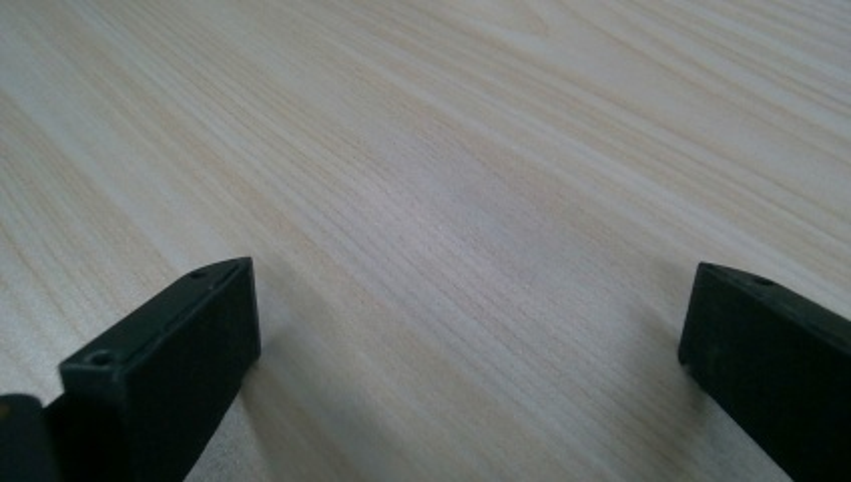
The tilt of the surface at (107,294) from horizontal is 0°.
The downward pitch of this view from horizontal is 63°.
